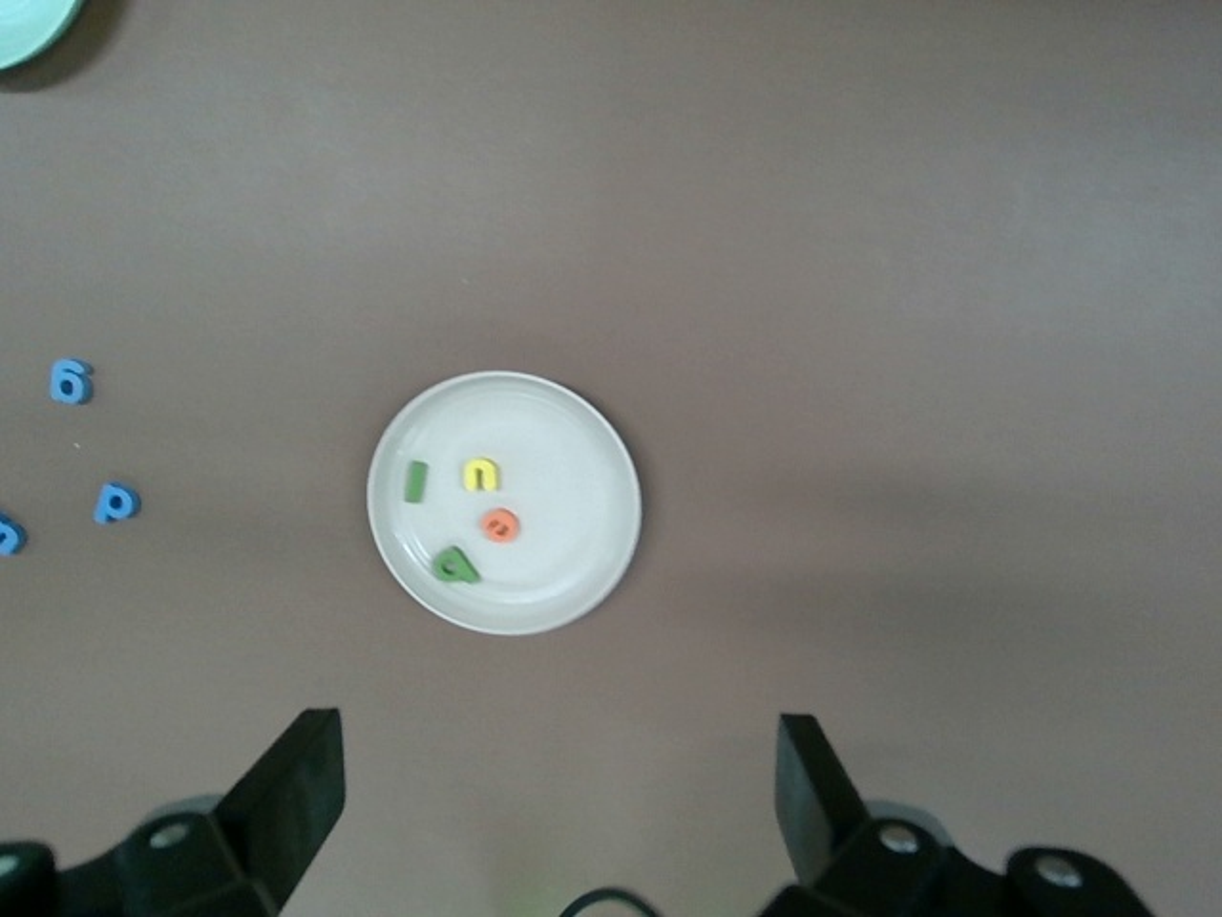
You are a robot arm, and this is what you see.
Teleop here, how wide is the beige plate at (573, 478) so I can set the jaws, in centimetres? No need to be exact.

20 cm

